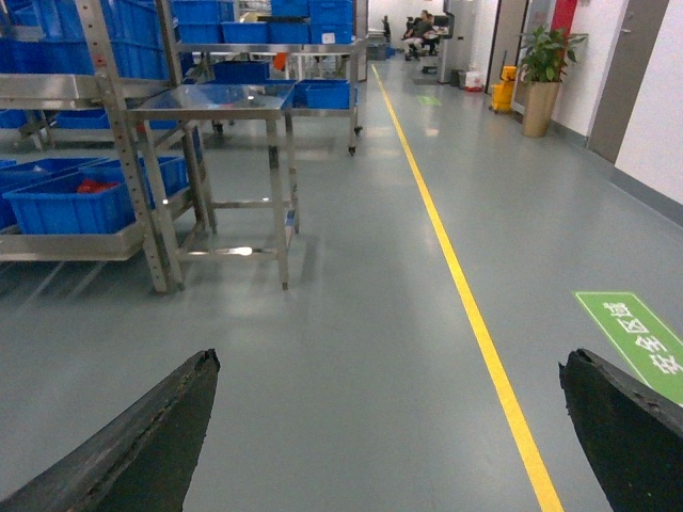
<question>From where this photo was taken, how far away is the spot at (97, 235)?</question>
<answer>1.58 m</answer>
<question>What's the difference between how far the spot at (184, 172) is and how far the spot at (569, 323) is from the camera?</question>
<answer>0.65 m</answer>
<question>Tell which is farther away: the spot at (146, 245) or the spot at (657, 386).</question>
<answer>the spot at (146, 245)</answer>
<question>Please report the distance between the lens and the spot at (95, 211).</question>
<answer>1.56 m</answer>
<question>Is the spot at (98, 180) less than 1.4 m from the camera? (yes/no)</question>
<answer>no</answer>
